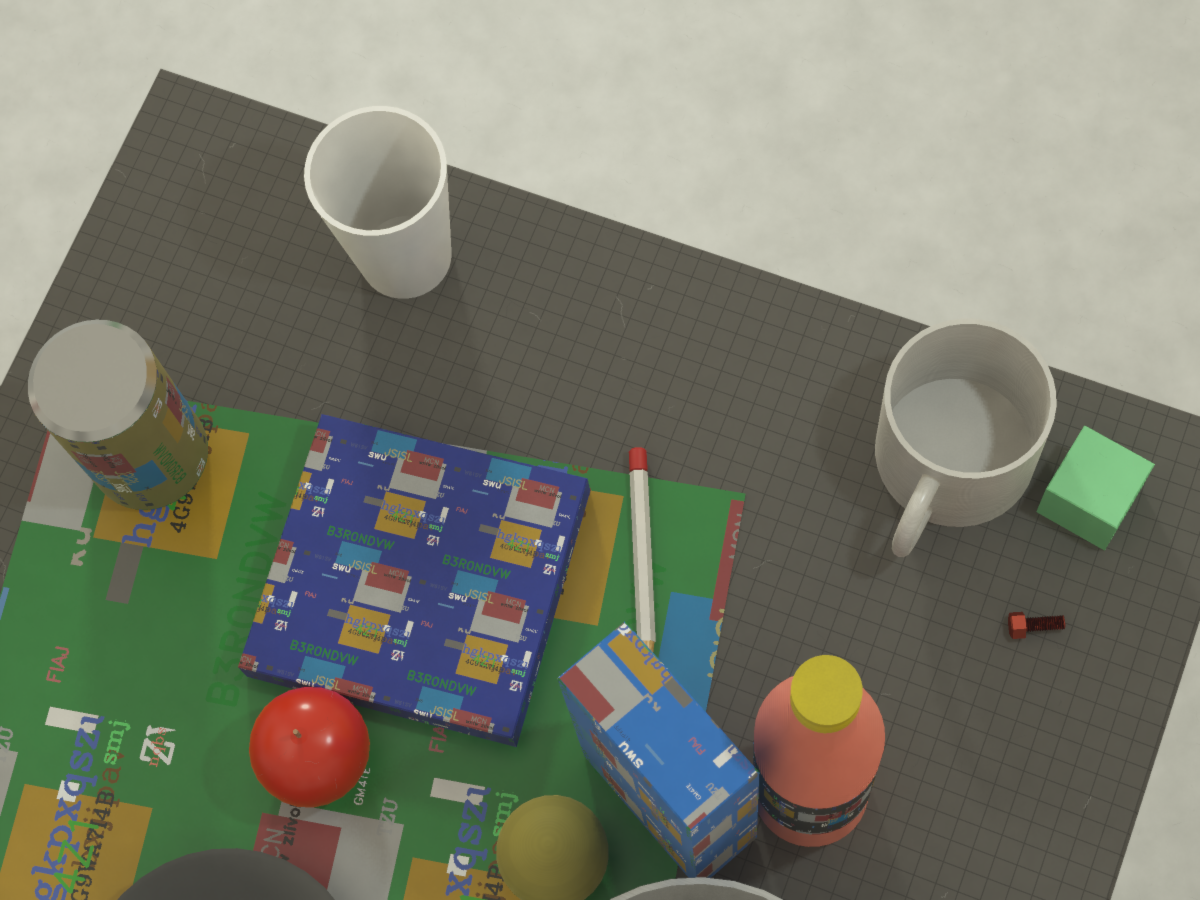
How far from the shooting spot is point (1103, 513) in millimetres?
1141

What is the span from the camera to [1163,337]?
2.173 meters

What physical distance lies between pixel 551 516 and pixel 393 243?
0.167 metres

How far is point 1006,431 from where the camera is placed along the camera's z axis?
1.198 meters

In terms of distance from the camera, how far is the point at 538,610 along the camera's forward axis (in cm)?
116.0

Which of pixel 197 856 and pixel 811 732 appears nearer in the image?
pixel 811 732

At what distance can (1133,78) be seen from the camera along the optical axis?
226.6cm

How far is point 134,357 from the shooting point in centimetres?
111.4

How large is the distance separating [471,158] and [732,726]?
1.226 metres

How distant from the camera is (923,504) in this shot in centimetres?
111.6

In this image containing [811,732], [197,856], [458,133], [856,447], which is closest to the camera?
[811,732]

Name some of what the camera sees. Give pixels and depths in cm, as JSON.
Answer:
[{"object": "cup", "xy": [384, 191], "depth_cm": 123.5}, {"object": "bolt", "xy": [1032, 624], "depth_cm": 115.7}]

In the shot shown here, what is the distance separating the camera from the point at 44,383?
1.112 meters

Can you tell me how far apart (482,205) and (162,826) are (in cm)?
38.9

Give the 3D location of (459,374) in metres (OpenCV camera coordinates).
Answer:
(-0.078, -0.042, 1.232)

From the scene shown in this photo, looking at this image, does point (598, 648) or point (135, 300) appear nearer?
point (598, 648)

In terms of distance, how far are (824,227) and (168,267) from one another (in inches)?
42.71

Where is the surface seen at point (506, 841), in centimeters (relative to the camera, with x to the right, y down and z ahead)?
(-4.7, 19.5, 109.8)
